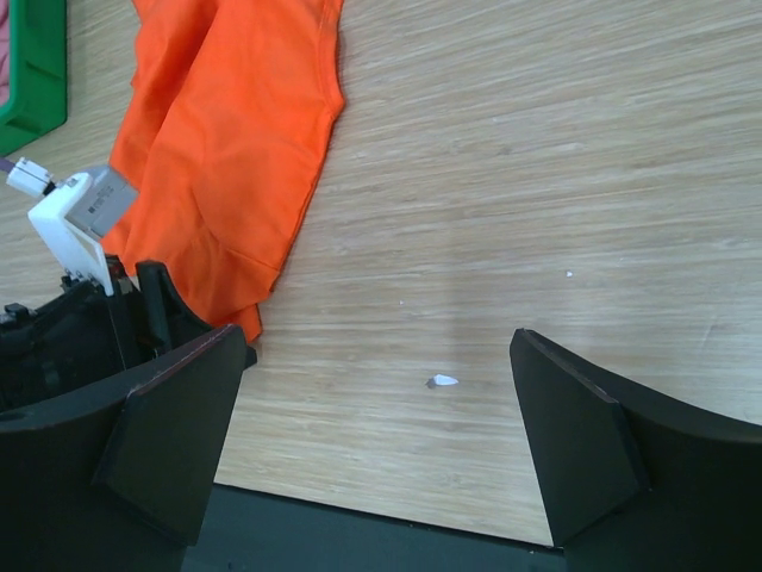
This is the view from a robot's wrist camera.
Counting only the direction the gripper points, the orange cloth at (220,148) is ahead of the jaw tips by ten inches.
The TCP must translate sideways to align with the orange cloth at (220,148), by five inches left.
